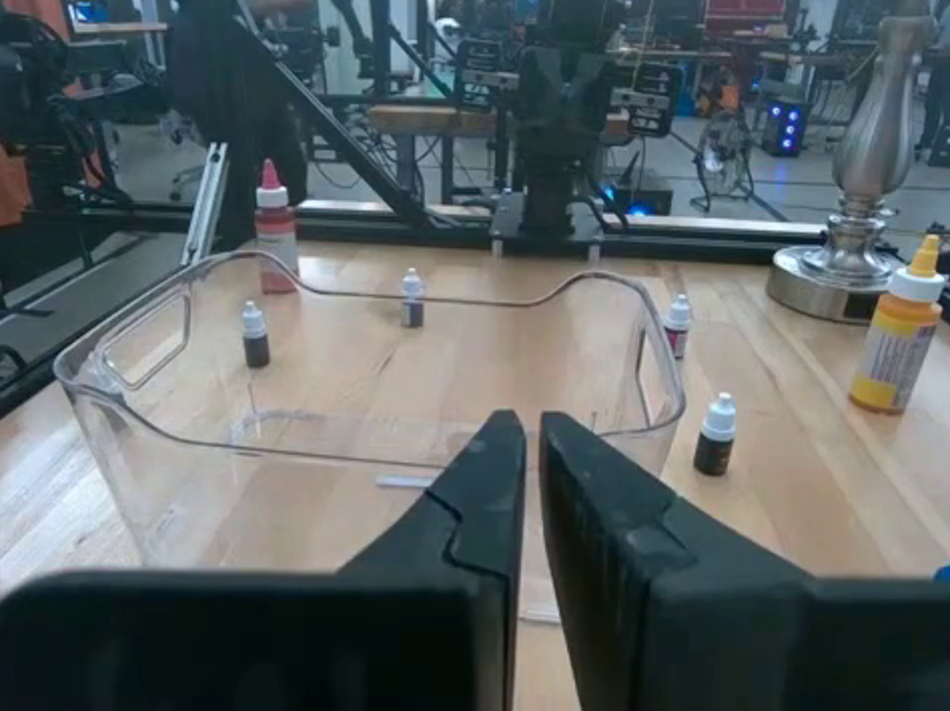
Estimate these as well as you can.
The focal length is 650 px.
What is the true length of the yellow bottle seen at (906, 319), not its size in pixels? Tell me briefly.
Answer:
It's 4.6 inches long.
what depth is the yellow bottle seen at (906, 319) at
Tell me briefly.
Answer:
Approximately 16.1 inches.
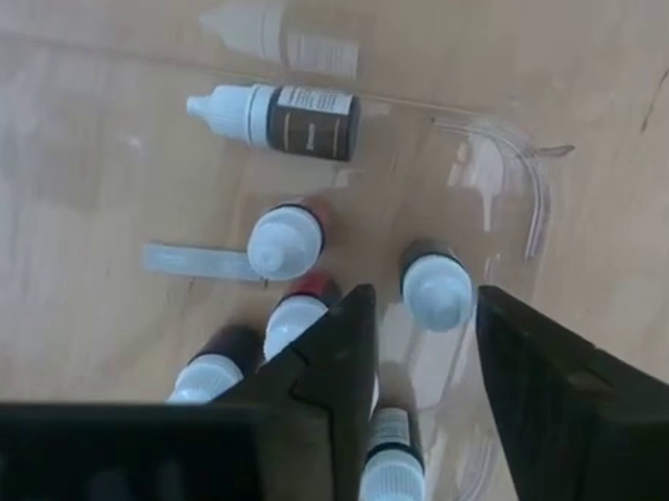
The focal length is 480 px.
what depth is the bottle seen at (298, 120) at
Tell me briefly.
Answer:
Approximately 5.0 inches.
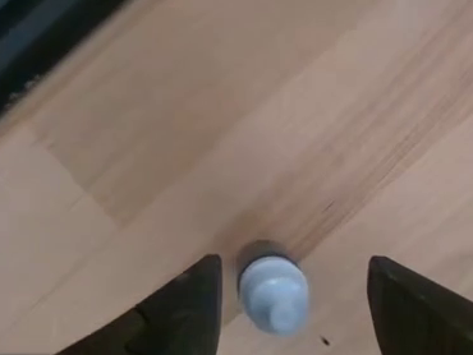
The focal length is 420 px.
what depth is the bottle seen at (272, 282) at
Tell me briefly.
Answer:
Approximately 4.2 inches.
